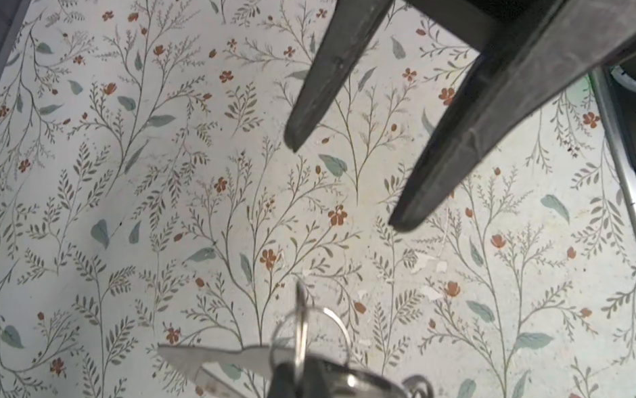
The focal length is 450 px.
> Does pixel (17, 342) fall at a range of less than 19 cm from the camera? Yes or no?
no
> Give the depth of pixel (189, 244) relative to the camera.
roughly 45.7 cm
> How far away from the viewer does pixel (519, 172) sit?
roughly 43.3 cm
> Pixel (350, 117) closer than pixel (354, 57)? Yes or no?
no
> Does pixel (42, 111) or pixel (149, 342) sit farther from the camera?
pixel (42, 111)
> Any idea how far pixel (17, 342) is from pixel (149, 342)?
roughly 13.7 cm
